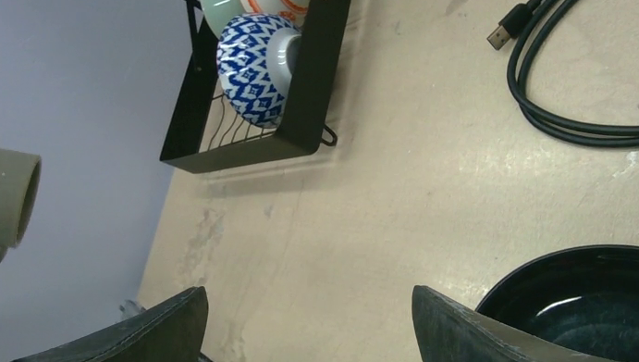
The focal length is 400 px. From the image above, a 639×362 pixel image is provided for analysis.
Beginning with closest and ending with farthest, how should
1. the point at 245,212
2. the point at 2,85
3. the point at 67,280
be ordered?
the point at 245,212 → the point at 2,85 → the point at 67,280

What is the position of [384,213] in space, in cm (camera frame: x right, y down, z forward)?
(5.3, 2.7, 33.0)

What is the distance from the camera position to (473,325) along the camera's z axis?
96mm

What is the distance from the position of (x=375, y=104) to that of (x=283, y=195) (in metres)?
0.14

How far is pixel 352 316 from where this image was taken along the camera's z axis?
0.32 m

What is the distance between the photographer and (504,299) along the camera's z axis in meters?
0.22

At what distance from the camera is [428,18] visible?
0.36 metres

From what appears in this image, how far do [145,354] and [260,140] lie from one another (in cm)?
29.8

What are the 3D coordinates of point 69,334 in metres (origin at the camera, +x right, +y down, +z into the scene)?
(-0.412, 0.253, 0.640)

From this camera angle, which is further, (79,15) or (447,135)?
(79,15)

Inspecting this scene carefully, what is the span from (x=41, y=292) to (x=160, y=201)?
0.23m

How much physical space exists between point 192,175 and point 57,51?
11.28 inches

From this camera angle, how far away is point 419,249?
294 millimetres

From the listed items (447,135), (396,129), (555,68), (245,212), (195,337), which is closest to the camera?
(195,337)

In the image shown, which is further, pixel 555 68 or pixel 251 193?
pixel 251 193

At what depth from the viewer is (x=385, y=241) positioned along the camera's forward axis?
31.9 centimetres

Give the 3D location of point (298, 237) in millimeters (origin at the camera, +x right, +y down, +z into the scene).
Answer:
(-22, 57, 402)

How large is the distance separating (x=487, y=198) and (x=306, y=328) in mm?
192

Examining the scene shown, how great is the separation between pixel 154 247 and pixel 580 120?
647 mm

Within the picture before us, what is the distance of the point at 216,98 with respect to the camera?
0.62m

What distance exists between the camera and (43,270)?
2.022ft

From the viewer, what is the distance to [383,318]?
0.977ft

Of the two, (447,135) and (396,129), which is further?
(396,129)
